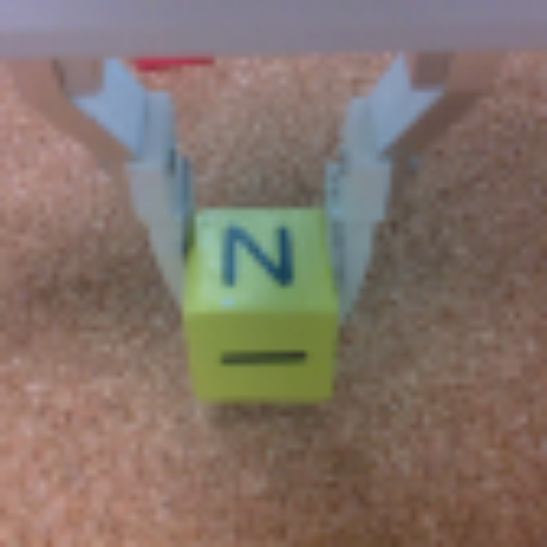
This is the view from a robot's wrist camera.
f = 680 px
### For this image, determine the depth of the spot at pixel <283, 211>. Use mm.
180 millimeters

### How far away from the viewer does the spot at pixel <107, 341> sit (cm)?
22.4 centimeters

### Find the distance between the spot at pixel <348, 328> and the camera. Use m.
0.216 meters

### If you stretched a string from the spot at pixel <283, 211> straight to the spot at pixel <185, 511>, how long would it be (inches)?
3.3 inches

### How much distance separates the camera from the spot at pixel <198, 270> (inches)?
6.7 inches

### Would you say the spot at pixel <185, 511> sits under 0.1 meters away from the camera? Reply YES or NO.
NO

